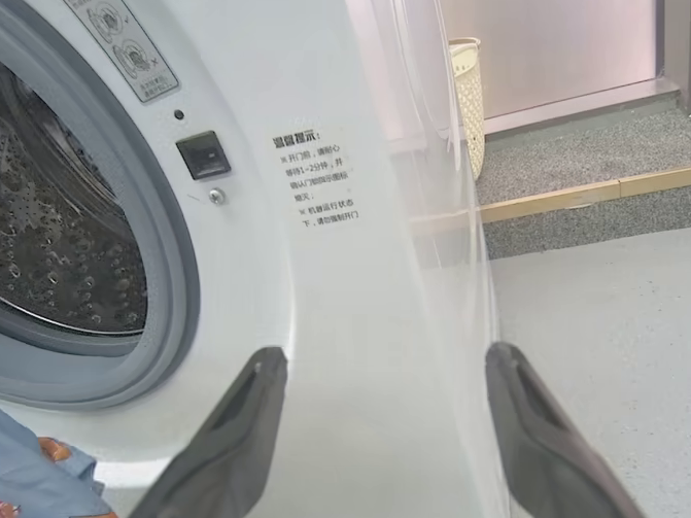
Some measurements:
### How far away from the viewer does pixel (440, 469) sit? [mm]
roughly 356 mm

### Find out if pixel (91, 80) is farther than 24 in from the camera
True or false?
false

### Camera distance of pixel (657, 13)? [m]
roughly 0.998 m

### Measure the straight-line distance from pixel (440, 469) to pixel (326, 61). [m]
roughly 0.283 m

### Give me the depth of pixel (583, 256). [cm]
roughly 90.2 cm

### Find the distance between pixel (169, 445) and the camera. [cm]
roughly 43.8 cm

